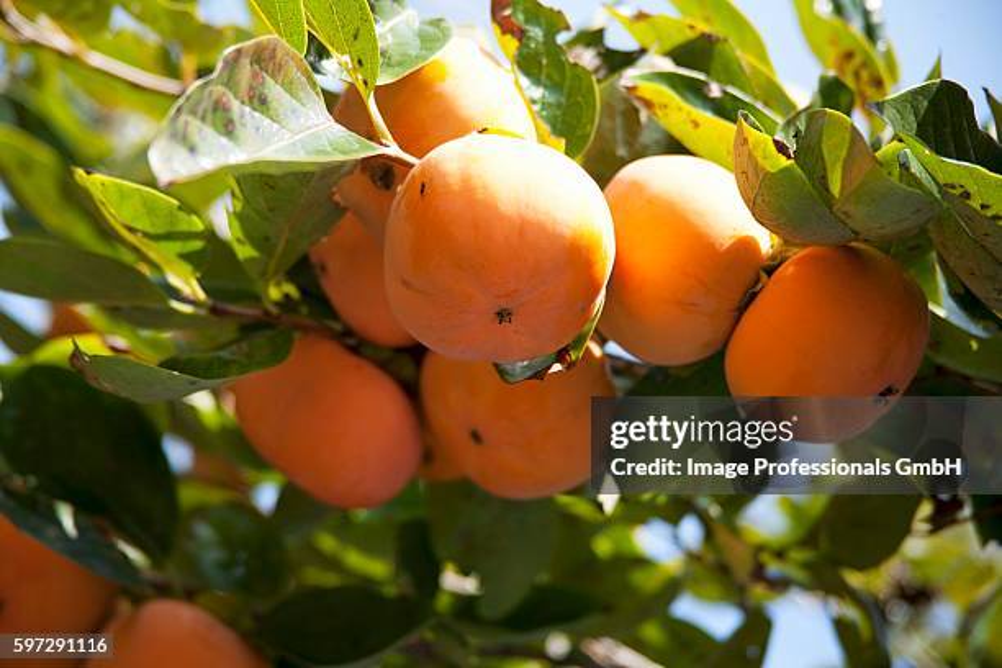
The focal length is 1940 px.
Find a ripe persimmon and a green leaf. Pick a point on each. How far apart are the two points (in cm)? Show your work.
Ripe persimmon: pixel (496, 249), depth ≈ 60.2 cm
Green leaf: pixel (252, 120), depth ≈ 59.4 cm
Offset across the image ≈ 8.4 cm
Depth offset = 60.2 − 59.4 = 0.8 cm
Total distance = √(offset across the image² + depth offset²) = √(8.4² + 0.8²) = 8.4 cm
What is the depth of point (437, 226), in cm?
60.3
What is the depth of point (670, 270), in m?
0.662
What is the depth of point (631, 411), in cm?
74.3
